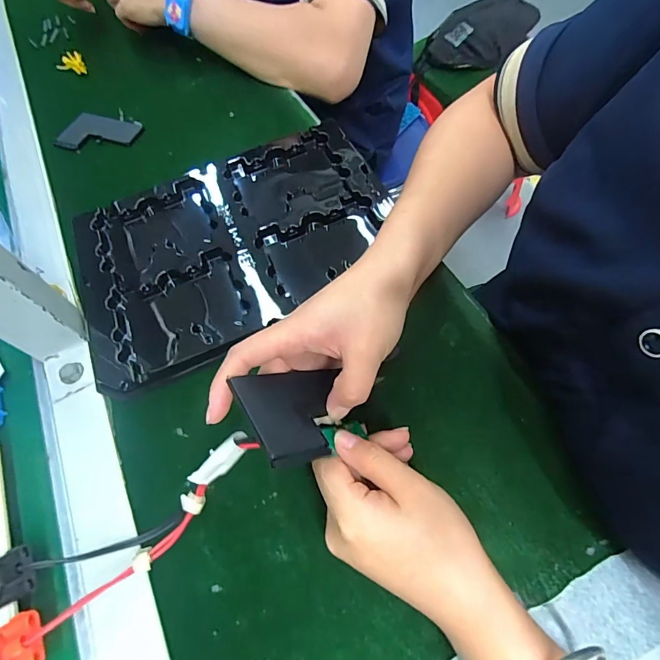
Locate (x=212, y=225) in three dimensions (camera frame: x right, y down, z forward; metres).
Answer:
(-0.114, -0.100, 0.389)

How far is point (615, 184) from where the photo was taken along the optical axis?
19.9 cm

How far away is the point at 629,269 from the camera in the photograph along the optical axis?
0.18 m

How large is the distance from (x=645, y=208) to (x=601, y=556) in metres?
0.20

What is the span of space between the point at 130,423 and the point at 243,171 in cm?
27.1

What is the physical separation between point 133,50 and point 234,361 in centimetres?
57.7

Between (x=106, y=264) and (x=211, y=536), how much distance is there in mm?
258

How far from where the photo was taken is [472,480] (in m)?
0.27

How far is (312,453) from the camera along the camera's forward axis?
20.5cm

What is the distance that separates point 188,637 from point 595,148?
0.36 metres

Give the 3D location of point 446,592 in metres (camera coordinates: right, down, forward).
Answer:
(0.056, 0.127, 0.193)

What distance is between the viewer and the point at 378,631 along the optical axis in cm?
23.5

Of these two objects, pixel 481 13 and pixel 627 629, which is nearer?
pixel 627 629

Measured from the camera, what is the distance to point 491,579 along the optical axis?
0.632ft

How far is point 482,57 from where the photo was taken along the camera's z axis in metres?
0.96

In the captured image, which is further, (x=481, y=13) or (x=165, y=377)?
(x=481, y=13)

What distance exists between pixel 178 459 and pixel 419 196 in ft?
0.82

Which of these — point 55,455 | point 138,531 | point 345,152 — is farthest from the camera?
point 345,152

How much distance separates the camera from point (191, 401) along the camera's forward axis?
0.31 metres

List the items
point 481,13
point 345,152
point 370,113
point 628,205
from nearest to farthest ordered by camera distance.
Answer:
point 628,205, point 345,152, point 370,113, point 481,13

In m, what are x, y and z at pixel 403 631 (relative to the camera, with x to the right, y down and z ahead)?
(0.043, 0.178, 0.235)

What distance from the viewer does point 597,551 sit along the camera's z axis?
9.52 inches

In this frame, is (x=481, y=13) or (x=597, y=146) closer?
(x=597, y=146)
